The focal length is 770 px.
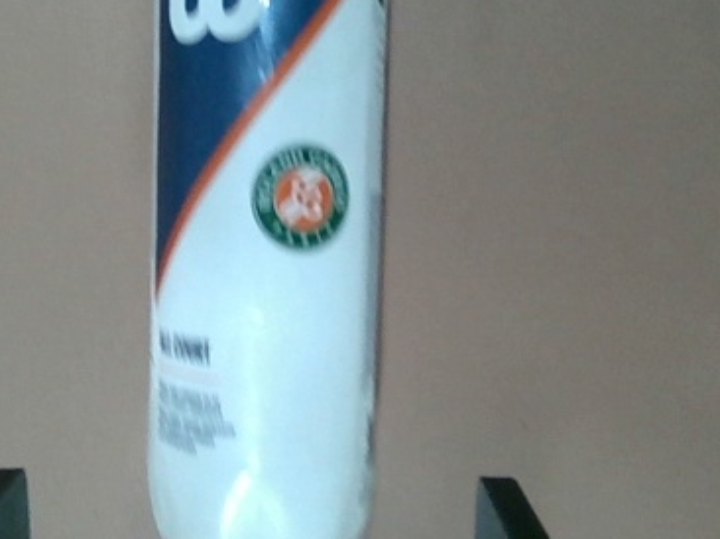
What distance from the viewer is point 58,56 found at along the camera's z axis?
0.274 m

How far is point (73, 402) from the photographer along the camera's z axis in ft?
0.953

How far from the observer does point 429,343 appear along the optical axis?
295mm

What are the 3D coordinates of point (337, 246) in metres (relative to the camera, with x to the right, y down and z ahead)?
(-0.007, -0.007, 0.222)

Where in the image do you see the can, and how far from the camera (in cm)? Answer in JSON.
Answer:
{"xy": [266, 215], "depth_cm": 21.3}

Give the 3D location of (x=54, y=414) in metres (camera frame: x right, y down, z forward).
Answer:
(-0.119, 0.056, 0.291)

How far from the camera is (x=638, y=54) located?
0.286 m

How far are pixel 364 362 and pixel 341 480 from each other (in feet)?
0.122

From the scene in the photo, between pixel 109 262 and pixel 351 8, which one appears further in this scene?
pixel 109 262

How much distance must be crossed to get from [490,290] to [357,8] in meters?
0.124

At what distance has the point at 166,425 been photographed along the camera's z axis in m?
0.230

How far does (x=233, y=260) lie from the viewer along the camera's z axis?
0.215 m

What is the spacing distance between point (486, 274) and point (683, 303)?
0.076 meters

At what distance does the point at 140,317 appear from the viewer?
0.288 meters

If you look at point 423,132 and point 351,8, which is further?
point 423,132

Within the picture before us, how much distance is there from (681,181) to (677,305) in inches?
1.85

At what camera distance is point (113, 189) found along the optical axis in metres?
0.281

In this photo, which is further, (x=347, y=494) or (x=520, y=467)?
(x=520, y=467)
